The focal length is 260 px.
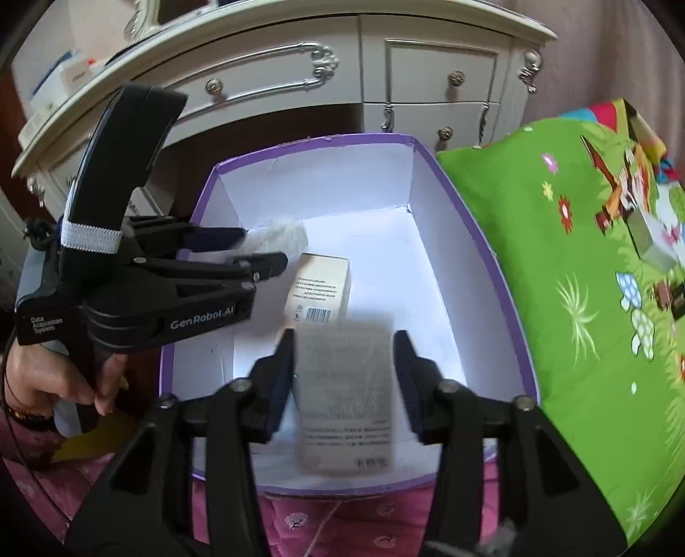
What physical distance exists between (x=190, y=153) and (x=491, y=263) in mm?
537

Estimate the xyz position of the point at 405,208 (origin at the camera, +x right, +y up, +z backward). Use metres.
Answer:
(0.083, 0.081, -0.353)

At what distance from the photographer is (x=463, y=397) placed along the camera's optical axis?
7.1 cm

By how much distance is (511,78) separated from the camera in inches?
12.37

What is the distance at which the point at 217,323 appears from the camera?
0.11m

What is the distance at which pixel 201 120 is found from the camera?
1.112 feet

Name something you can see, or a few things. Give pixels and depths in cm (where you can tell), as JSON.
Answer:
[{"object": "white dresser", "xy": [385, 77], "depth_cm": 31.6}, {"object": "small white medicine carton", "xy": [278, 234]}, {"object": "cream carton", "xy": [321, 287], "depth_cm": 23.8}, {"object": "green cartoon mat", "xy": [578, 300]}]

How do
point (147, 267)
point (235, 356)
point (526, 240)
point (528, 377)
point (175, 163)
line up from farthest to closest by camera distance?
point (175, 163), point (235, 356), point (526, 240), point (528, 377), point (147, 267)

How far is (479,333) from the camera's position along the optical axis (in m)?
0.20

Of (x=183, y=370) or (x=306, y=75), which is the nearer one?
(x=183, y=370)

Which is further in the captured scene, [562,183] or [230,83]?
[230,83]

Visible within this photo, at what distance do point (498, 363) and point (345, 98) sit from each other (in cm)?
39.7

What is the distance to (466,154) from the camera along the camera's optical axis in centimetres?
23.7

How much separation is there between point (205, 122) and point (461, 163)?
394 mm

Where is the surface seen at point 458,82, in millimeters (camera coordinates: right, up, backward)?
(182, 298, -316)

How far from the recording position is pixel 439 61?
289mm

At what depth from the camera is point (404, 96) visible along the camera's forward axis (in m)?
0.34

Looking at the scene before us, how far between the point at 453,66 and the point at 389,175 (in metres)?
0.23
